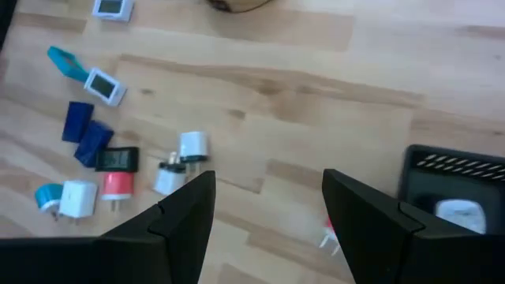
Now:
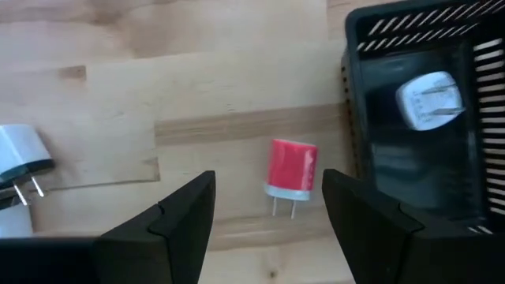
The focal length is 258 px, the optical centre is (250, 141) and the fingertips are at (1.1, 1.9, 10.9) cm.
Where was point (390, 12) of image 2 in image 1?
[441, 153]
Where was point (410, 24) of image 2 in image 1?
[459, 163]
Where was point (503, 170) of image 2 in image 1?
out of view
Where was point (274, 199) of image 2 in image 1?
[326, 237]
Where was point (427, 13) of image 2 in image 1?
[471, 161]
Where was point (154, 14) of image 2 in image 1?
[295, 97]
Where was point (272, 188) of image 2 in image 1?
[327, 230]
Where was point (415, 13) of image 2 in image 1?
[461, 158]
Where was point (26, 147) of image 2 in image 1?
[201, 146]
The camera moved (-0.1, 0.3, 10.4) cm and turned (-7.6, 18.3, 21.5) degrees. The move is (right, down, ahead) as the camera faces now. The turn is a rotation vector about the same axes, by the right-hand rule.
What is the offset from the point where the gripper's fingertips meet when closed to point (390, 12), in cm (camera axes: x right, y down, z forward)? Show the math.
In image 1: (441, 153)
Lens distortion: small
Without the rotation = (441, 153) rotated by (7.6, -18.3, -21.5) degrees = (325, 73)
Disparity in x = 325 - 390 = -65 px
Pixels from centre = 325 - 250 = 75 px
Depth = (focal length × move right - pixels from centre × move ahead) / disparity = (258 × (-0.1) - 75 × 10.4) / (-65) = (-25.8 - 780) / (-65) = -805.8 / (-65) = 12.4 cm
Right of the camera = (x - centre x) × depth / focal length = (390 - 250) × 12.4 / 258 = 6.7 cm
Down from the camera = (y - centre y) × depth / focal length = (12 - 141) × 12.4 / 258 = -6.2 cm
Offset = (right, down, depth) - fingertips = (6.7, -6.2, 12.4) - (1.1, 1.9, 10.9) = (5.6, -8.1, 1.5) cm
Would the fingertips close on that exact spot? no
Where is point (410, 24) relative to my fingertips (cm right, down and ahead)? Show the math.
In image 1: (459, 163)
Lens distortion: small
Without the rotation = (459, 163) rotated by (7.6, -18.3, -21.5) degrees = (340, 76)
Disparity in x = 340 - 410 = -70 px
Pixels from centre = 340 - 250 = 90 px
Depth = (focal length × move right - pixels from centre × move ahead) / disparity = (258 × (-0.1) - 90 × 10.4) / (-70) = (-25.8 - 936) / (-70) = -961.8 / (-70) = 13.7 cm
Right of the camera = (x - centre x) × depth / focal length = (410 - 250) × 13.7 / 258 = 8.5 cm
Down from the camera = (y - centre y) × depth / focal length = (24 - 141) × 13.7 / 258 = -6.2 cm
Offset = (right, down, depth) - fingertips = (8.5, -6.2, 13.7) - (1.1, 1.9, 10.9) = (7.4, -8.1, 2.8) cm
Would the fingertips close on that exact spot? no
